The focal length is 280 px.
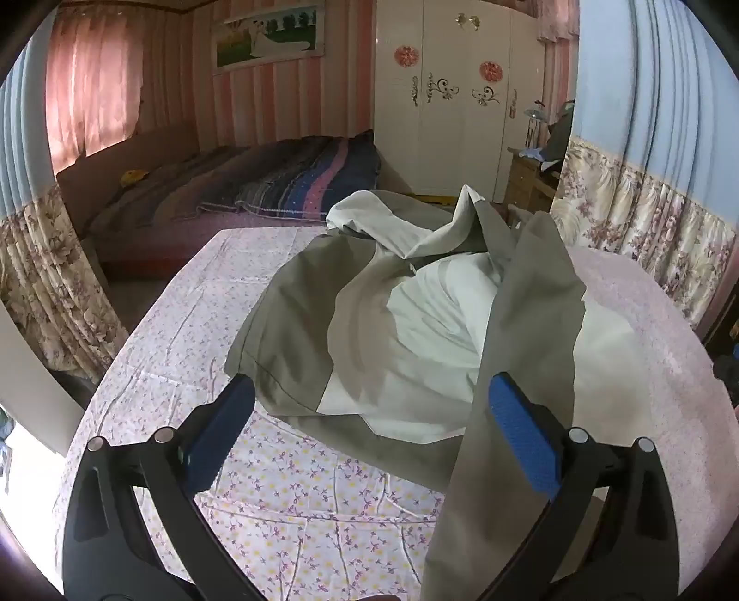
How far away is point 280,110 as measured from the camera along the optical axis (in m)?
2.52

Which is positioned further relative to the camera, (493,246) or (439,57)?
(439,57)

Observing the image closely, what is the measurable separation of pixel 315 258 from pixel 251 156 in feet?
7.62

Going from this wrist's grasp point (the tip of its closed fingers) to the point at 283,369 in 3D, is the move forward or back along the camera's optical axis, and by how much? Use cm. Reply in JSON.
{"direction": "forward", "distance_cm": 4.8}

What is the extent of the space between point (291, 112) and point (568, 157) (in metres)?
2.96

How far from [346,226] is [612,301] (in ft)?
1.51

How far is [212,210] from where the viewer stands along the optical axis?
1.25 meters

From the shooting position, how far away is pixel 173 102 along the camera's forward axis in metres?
2.09

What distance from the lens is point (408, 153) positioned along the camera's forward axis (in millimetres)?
2319

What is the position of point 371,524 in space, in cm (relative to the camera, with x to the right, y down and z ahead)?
(0.1, 16.9, 16.3)

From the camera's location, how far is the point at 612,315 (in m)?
0.22

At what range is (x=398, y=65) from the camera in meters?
1.81

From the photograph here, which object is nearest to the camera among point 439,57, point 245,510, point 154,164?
point 245,510

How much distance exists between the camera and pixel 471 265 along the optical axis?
280 millimetres

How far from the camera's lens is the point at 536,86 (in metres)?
1.74

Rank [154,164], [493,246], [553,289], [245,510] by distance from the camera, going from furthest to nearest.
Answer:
[154,164], [493,246], [553,289], [245,510]

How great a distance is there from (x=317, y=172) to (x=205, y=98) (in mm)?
2382

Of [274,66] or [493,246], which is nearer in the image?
[493,246]

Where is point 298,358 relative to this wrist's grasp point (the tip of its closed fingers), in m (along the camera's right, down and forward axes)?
(-0.048, 0.007, 0.056)

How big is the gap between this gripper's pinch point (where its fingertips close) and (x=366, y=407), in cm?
6.8

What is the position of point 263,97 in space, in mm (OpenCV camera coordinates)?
(-1151, -2161, 2402)

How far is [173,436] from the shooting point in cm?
6.0

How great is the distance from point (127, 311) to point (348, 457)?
6.051ft

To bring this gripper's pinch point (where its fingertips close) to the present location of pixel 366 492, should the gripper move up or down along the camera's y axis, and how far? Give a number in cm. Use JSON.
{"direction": "down", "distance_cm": 11.8}

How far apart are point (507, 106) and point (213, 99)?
3112 mm

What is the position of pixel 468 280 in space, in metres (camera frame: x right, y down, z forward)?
(0.095, -0.015, 0.264)
